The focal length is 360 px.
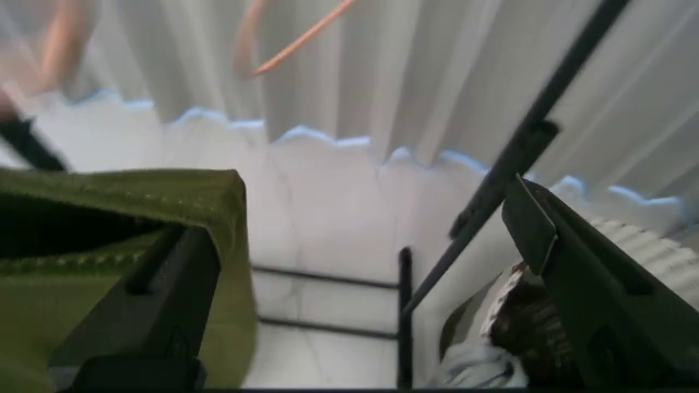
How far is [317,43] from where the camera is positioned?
1031 mm

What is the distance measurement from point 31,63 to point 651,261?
1910mm

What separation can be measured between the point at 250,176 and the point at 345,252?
426mm

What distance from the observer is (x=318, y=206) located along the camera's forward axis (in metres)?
1.165

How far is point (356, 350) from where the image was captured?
934 millimetres

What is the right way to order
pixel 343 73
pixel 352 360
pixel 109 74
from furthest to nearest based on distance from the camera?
1. pixel 109 74
2. pixel 343 73
3. pixel 352 360

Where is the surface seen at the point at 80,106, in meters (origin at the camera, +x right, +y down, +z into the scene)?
(-1.003, -0.341, 1.314)

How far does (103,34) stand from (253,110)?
0.518 meters

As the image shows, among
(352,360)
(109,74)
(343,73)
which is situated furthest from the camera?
(109,74)

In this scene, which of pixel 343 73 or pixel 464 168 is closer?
pixel 343 73

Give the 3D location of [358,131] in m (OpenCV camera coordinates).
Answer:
(0.044, -0.239, 1.291)

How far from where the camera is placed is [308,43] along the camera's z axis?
1.037m

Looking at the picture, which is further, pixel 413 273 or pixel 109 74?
pixel 109 74

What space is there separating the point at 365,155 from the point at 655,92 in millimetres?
853

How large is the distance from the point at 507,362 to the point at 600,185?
99.9cm

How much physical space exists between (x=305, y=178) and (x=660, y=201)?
4.335 ft

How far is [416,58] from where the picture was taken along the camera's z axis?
969mm

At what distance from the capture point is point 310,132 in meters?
1.328

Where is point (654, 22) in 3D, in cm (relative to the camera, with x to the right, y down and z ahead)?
(70.3, -39.8, 79.4)

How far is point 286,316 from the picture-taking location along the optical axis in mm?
960

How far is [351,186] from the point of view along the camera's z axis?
4.012ft

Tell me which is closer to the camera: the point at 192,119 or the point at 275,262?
the point at 275,262

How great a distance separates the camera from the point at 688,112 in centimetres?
95.1
